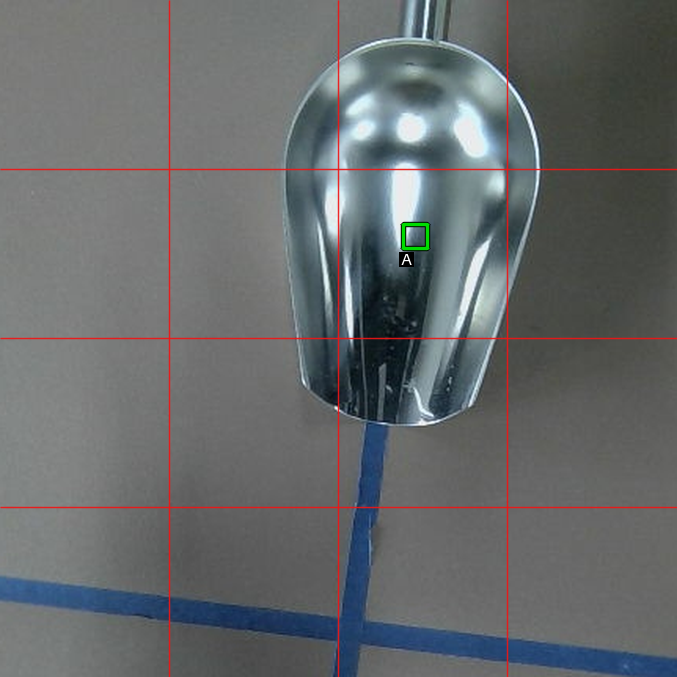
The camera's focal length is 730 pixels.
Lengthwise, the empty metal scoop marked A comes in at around 14.9 centimetres.
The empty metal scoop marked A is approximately 9.6 centimetres in width.
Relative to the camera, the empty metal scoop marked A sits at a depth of 28.5 centimetres.
